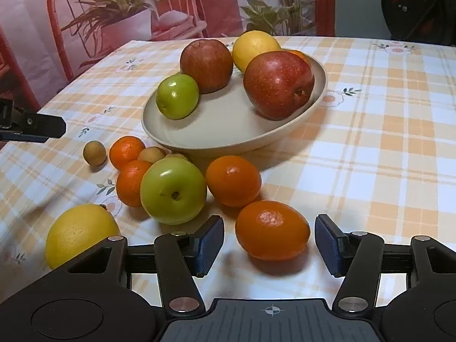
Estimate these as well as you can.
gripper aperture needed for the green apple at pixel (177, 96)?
Something like 0.05 m.
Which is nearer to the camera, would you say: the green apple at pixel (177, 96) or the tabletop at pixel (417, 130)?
The tabletop is closer.
